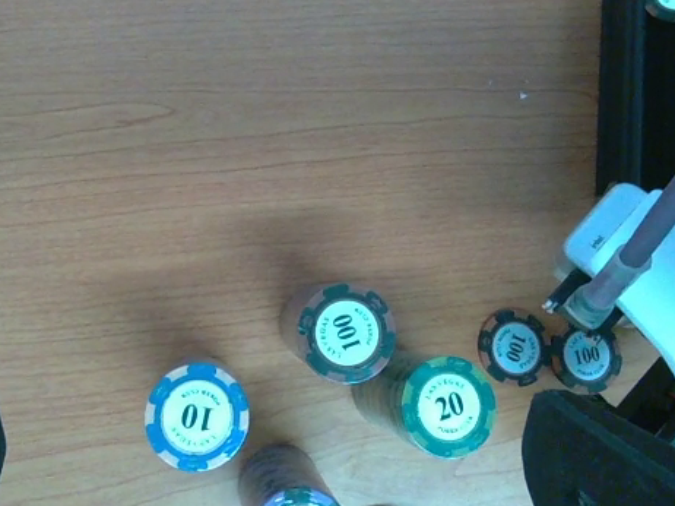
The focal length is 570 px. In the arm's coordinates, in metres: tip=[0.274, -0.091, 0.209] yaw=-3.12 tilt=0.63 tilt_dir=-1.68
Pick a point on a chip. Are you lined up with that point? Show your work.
Chip: pixel (197, 405)
Going straight down, the gripper lands at: (231, 369)
Gap right in the image ≈ -0.012 m
Gap up in the image ≈ -0.014 m
Image right, in the arm's axes = (cos(yaw), sin(yaw)) = (cos(-3.12), sin(-3.12)) = (-1.000, -0.022)
Image up, in the arm's axes = (-sin(yaw), cos(yaw)) = (0.022, -1.000)
Move = gap right × image right + gap up × image up = -0.012 × (-1.000, -0.022) + (-0.014) × (0.022, -1.000) = (0.012, 0.014) m
Goal = tip + move = (0.274, -0.091) + (0.012, 0.014) = (0.286, -0.077) m
Length of the move = √(0.012² + 0.014²) = 0.018 m
Lined up (within 0.02 m)? 0.018 < 0.02, so yes
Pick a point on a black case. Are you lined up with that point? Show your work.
Black case: pixel (665, 73)
Going straight down, the gripper lands at: (231, 369)
Gap right in the image ≈ 0.248 m
Gap up in the image ≈ 0.158 m
Image right, in the arm's axes = (cos(yaw), sin(yaw)) = (cos(-3.12), sin(-3.12)) = (-1.000, -0.022)
Image up, in the arm's axes = (-sin(yaw), cos(yaw)) = (0.022, -1.000)
Move = gap right × image right + gap up × image up = 0.248 × (-1.000, -0.022) + 0.158 × (0.022, -1.000) = (-0.245, -0.163) m
Goal = tip + move = (0.274, -0.091) + (-0.245, -0.163) = (0.029, -0.254) m
Length of the move = √((-0.245)² + (-0.163)²) = 0.294 m
Lined up (within 0.02 m)? 0.294 ≥ 0.02, so no
